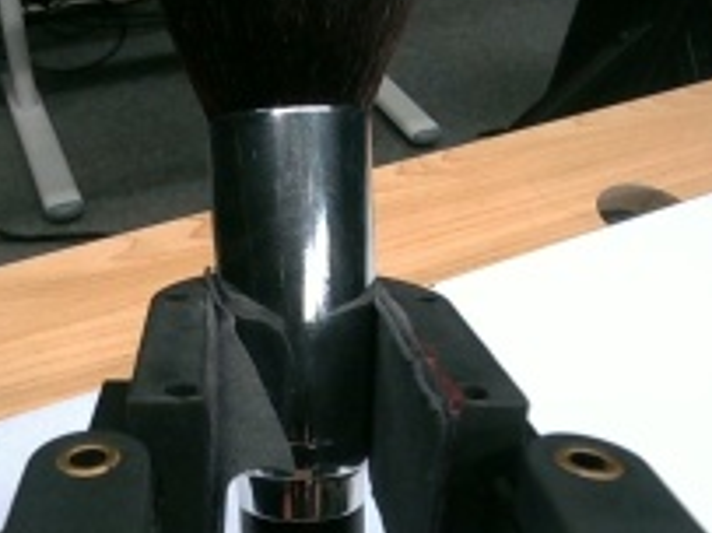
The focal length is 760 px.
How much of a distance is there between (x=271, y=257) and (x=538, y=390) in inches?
9.21

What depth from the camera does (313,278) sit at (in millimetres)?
84

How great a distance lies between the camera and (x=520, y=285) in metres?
0.339

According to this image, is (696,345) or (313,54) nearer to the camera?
(313,54)

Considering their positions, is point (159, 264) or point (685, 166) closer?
point (159, 264)

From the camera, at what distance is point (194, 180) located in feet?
4.900

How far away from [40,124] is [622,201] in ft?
4.390

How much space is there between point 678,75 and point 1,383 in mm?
1457

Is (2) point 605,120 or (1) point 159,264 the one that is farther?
(2) point 605,120

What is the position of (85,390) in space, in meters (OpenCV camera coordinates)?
(-0.109, 0.050, 0.293)

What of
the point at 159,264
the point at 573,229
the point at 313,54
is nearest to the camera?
the point at 313,54

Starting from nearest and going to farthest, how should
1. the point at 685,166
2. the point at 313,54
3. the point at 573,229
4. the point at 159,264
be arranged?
the point at 313,54 → the point at 159,264 → the point at 573,229 → the point at 685,166

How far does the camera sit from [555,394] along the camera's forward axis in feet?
0.984

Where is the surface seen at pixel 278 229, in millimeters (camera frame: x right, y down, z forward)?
(-9, -4, 83)

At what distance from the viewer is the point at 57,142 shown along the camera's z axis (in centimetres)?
145.6

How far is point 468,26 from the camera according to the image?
6.713 ft

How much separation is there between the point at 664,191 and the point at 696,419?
6.67 inches

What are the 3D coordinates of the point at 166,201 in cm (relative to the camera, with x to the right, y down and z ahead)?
(-36.5, -12.5, 143.6)

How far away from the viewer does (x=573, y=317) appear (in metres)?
0.331

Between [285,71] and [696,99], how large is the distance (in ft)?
1.580

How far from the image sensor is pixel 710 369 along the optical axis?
12.60 inches

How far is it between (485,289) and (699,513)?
0.113 metres

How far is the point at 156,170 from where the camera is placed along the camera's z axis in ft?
4.920
